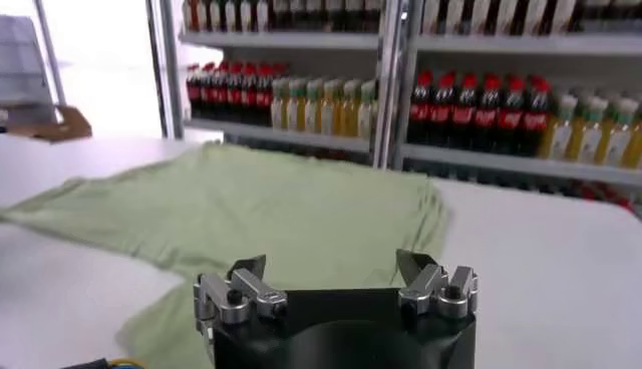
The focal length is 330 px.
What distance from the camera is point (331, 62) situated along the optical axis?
40.49 inches

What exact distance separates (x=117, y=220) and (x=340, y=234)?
10.27 inches

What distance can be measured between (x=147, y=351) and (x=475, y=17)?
847 mm

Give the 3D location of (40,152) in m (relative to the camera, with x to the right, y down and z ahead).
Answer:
(-0.509, -0.064, 0.590)

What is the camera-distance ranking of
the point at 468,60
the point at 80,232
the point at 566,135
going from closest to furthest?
the point at 80,232, the point at 566,135, the point at 468,60

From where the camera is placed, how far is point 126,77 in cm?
248.8

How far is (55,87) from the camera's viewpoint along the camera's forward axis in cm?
264.3

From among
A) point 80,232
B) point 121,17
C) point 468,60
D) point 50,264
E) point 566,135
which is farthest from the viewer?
point 121,17

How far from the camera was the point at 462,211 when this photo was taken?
427mm

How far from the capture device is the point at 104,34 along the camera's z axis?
7.869 feet

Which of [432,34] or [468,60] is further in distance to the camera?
[468,60]

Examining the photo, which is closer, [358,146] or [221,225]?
[221,225]

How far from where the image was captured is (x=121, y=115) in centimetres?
263.8

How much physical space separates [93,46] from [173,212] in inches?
110.21

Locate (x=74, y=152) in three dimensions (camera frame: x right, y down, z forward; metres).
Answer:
(-0.450, -0.064, 0.593)

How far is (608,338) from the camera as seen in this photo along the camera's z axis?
260mm

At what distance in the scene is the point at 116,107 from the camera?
103.20 inches

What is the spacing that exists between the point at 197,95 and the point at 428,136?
71.9 cm

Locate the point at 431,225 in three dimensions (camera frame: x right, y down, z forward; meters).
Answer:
(0.128, 0.044, 0.397)

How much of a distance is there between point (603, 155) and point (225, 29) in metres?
1.044

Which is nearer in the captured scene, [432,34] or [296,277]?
[296,277]

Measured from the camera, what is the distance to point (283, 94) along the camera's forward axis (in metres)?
0.941

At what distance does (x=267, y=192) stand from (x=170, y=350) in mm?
245
